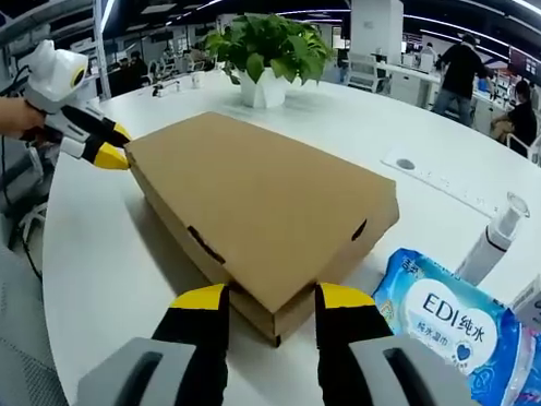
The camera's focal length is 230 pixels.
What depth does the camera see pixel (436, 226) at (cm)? 25.5
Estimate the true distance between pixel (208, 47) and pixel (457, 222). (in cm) 70.9
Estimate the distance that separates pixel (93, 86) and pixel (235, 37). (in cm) 196.8
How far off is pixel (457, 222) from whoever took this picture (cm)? 25.5
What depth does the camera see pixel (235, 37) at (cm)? 45.8
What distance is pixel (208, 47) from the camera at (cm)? 52.8
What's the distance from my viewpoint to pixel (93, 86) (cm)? 145.4
